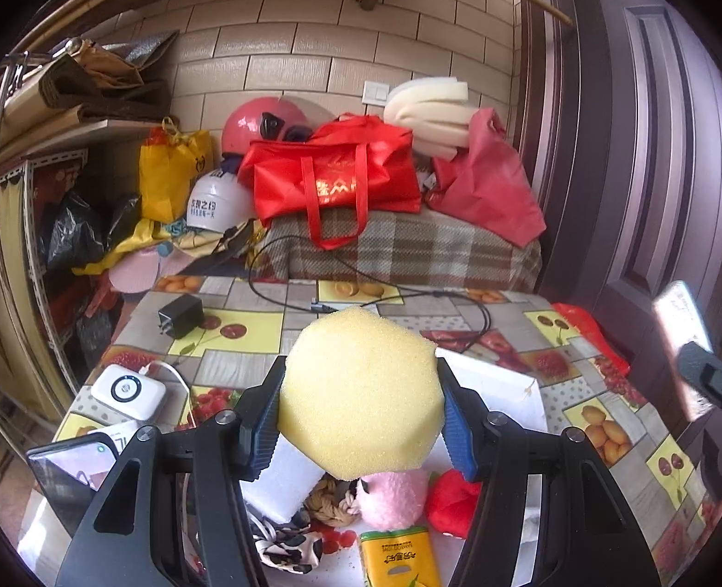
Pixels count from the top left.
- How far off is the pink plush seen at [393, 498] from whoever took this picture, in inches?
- approximately 6 in
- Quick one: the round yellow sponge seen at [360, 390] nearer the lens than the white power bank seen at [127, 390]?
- yes
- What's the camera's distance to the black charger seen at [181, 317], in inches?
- approximately 13 in
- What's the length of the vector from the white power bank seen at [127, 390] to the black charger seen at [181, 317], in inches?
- approximately 5 in
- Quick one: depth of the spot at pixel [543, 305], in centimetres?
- approximately 56 cm
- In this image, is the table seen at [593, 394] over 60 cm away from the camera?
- no
